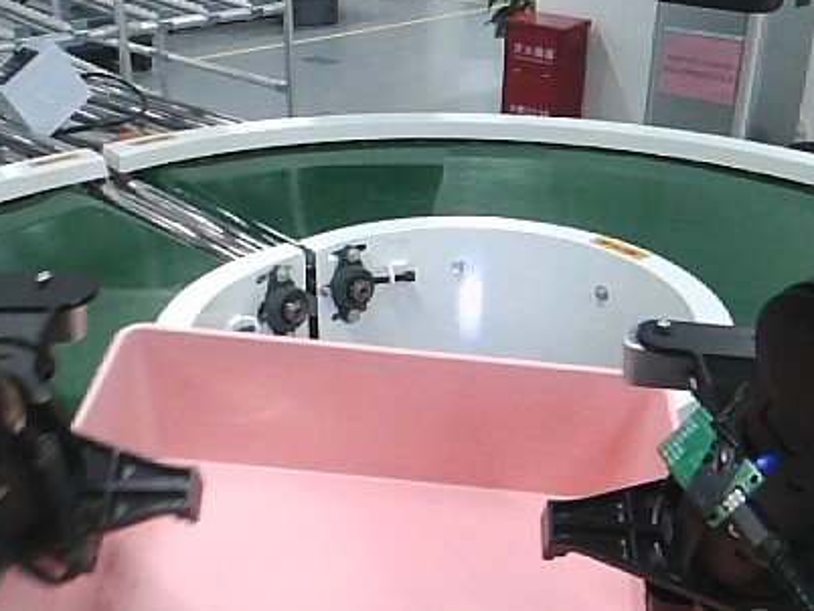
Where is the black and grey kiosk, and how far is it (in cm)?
(727, 49), 331.3 cm
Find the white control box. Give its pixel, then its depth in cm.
(31, 79), 199.2 cm
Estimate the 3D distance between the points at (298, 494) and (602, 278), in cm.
74.6
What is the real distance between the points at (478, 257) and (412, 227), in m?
0.10
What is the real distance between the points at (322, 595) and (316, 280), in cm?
76.3
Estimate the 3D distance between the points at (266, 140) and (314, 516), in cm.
125.3
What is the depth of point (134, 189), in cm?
165.4
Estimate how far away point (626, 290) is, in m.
1.25
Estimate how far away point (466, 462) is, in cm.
63.1
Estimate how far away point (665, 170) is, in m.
1.75
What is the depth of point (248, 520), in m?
0.60
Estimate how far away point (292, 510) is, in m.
0.61
